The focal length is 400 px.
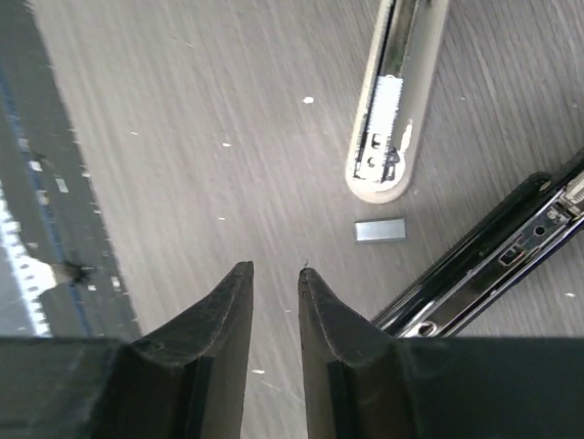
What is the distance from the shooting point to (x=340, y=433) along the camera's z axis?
6.0cm

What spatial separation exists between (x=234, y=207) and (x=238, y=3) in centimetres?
12.6

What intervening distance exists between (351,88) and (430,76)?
0.138 feet

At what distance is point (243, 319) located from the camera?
11.8cm

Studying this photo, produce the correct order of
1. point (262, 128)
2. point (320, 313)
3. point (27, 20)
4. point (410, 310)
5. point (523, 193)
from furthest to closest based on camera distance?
1. point (27, 20)
2. point (262, 128)
3. point (410, 310)
4. point (523, 193)
5. point (320, 313)

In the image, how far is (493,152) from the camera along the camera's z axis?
0.678 ft

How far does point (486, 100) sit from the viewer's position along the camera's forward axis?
0.204m

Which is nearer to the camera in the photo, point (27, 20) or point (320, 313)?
point (320, 313)

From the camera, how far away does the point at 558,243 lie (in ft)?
0.582

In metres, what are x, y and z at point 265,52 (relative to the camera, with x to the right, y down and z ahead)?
(-0.016, -0.101, 0.243)

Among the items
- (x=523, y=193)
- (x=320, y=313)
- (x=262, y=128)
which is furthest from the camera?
(x=262, y=128)

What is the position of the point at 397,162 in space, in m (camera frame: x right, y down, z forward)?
(0.057, -0.031, 0.218)

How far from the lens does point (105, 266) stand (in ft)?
1.056

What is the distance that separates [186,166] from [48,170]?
140 millimetres

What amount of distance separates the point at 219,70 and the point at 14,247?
0.850 ft

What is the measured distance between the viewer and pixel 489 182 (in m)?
0.209

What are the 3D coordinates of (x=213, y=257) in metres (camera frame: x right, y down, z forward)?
(-0.056, 0.027, 0.281)

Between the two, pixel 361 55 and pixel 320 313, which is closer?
pixel 320 313

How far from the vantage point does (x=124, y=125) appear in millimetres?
292

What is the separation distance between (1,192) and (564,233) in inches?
16.55

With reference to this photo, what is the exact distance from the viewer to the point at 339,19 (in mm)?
225

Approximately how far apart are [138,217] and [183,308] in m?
0.077

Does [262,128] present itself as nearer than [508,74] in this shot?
No
